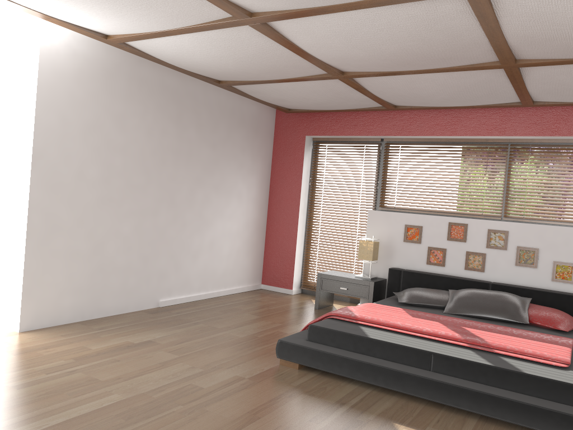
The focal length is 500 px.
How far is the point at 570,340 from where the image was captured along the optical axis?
12.2ft

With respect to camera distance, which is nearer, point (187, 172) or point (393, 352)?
point (393, 352)

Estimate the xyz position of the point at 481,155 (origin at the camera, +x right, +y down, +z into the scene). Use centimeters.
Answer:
(220, -67, 560)

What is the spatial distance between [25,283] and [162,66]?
7.94 feet

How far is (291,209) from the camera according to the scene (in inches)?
260

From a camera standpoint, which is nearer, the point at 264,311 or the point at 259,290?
the point at 264,311

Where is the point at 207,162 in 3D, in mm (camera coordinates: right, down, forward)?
(-897, -597, 5664)

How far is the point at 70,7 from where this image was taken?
10.4 ft

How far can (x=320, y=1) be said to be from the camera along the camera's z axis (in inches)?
111

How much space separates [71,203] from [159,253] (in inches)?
45.9

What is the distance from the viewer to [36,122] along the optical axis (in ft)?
12.8

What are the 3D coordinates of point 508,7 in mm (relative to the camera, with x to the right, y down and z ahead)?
(1223, -1140, 2728)

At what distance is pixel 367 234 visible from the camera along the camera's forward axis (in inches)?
234

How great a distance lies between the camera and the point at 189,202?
5.46 metres

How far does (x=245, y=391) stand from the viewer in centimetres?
312

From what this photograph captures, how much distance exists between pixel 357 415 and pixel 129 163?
3.11m

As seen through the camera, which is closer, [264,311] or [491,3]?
[491,3]

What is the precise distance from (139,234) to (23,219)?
45.6 inches

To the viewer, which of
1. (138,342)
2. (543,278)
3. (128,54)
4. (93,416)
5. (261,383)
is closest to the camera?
(93,416)

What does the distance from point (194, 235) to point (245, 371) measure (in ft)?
7.86

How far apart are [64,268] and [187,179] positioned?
1.66m

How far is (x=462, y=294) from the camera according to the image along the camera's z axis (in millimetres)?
4656

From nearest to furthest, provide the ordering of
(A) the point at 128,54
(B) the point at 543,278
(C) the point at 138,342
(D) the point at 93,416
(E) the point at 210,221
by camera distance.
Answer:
(D) the point at 93,416 < (C) the point at 138,342 < (A) the point at 128,54 < (B) the point at 543,278 < (E) the point at 210,221
